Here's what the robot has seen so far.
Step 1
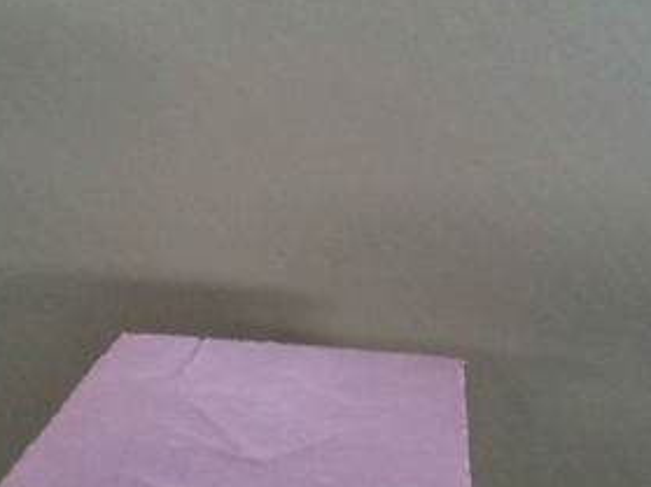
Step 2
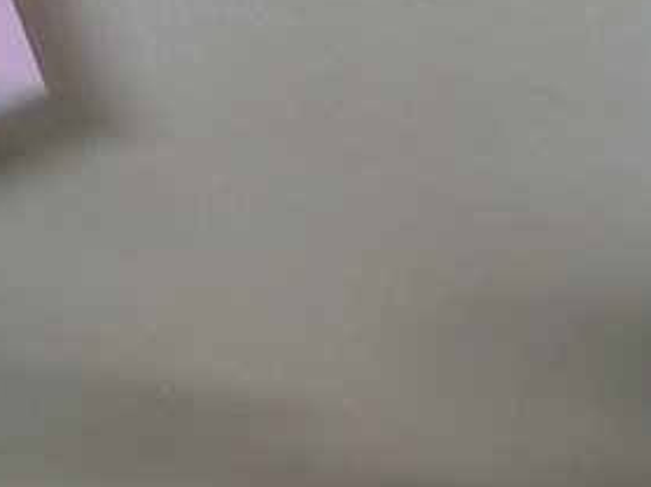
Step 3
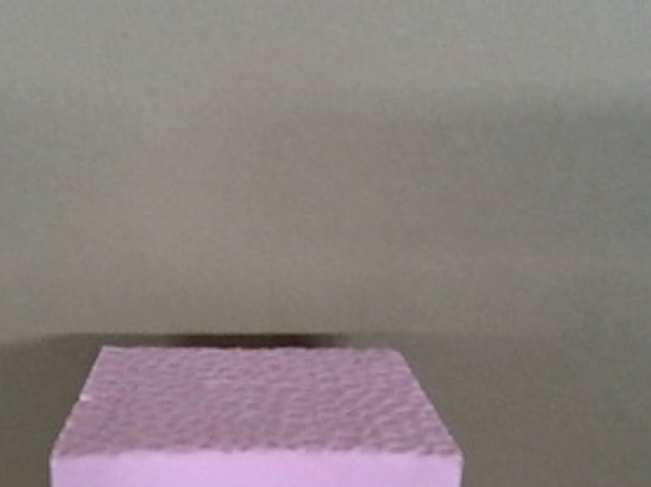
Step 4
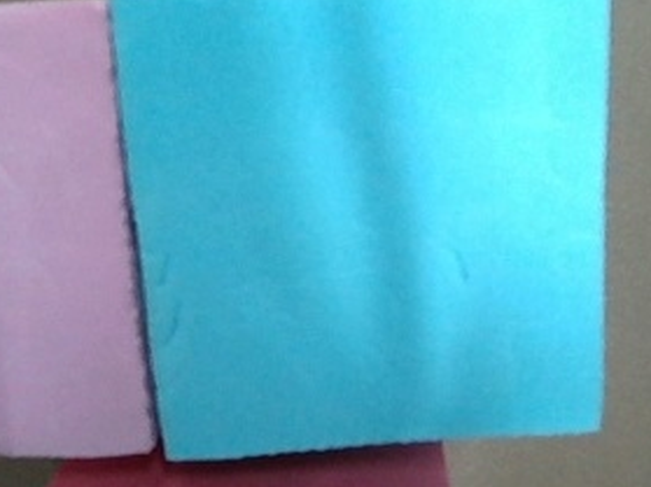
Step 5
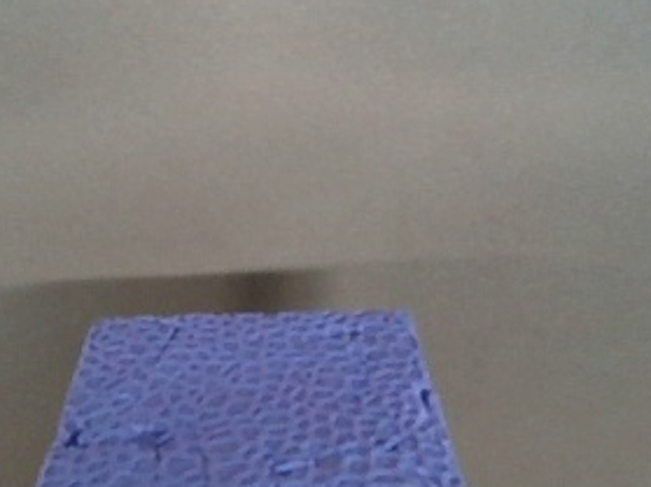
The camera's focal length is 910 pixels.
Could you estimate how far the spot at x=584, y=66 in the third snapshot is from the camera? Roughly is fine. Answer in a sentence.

It's 19 cm away.

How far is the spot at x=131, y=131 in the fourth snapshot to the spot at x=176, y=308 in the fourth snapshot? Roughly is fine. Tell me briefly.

Around 2 cm.

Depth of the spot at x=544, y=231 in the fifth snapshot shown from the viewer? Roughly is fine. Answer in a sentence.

I'd say 21 cm.

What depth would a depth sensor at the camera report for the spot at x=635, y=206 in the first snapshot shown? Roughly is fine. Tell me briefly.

Approximately 21 cm.

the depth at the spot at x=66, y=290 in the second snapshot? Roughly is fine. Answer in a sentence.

I'd estimate 29 cm.

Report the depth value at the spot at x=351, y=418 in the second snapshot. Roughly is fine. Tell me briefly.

28 cm, roughly.

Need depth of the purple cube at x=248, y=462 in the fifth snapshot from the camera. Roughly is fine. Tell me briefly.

Around 13 cm.

